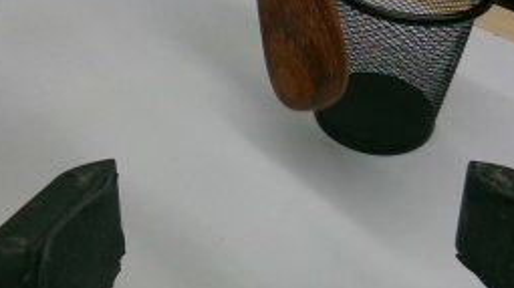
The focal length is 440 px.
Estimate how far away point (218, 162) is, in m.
0.275
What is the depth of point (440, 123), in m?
0.301
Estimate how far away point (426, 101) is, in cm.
25.8
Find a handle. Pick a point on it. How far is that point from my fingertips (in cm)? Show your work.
Where the fingertips would meet: pixel (285, 190), depth ≈ 11.2 cm
Handle: pixel (297, 13), depth ≈ 16.2 cm
Forward = object depth - fingertip depth = 16.2 - 11.2 = 5.0 cm
Right of the fingertips ≈ 0.8 cm
Down from the fingertips ≈ -6.2 cm
Straight-line distance = sqrt(forward^2 + right^2 + down^2) = sqrt(5.0^2 + 0.8^2 + (-6.2)^2) = 8.0 cm
